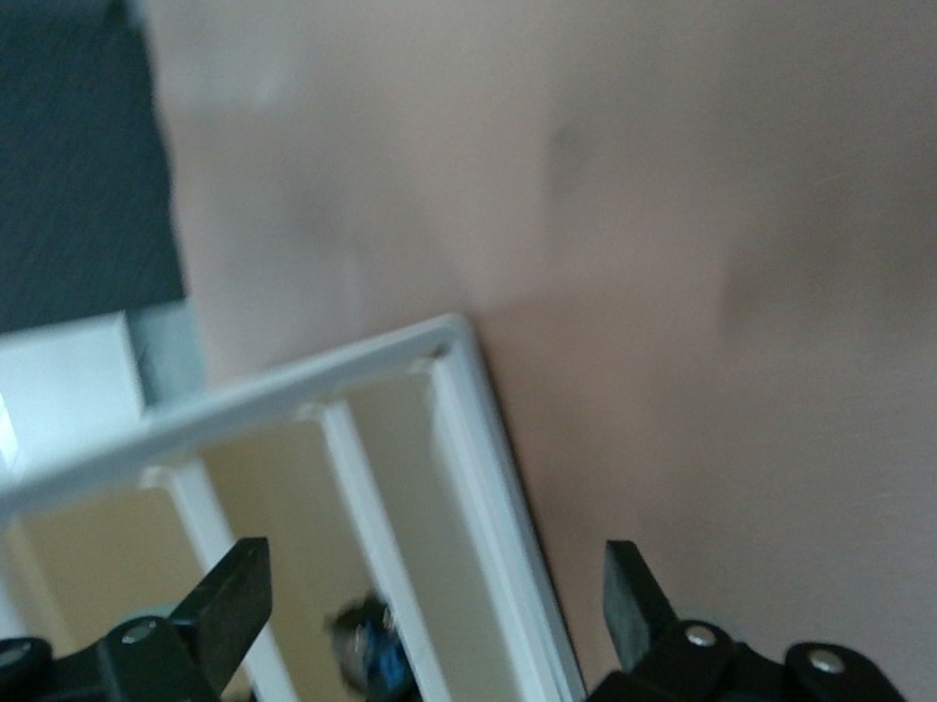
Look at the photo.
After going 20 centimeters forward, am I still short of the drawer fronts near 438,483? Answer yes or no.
No
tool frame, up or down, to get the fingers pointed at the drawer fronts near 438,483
Down
